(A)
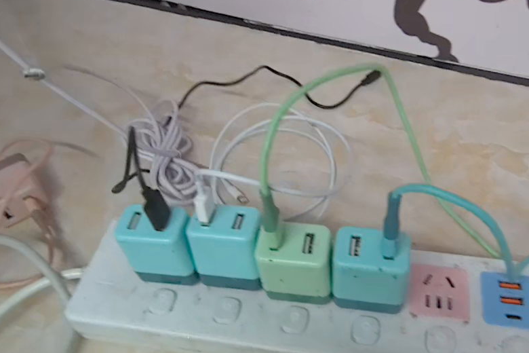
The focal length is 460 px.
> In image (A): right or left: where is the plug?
right
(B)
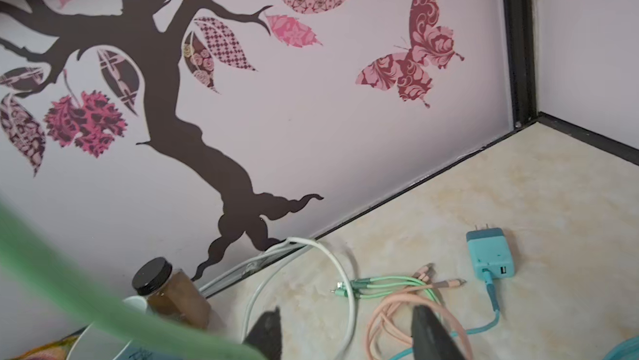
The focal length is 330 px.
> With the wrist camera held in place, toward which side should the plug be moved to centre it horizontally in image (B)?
left
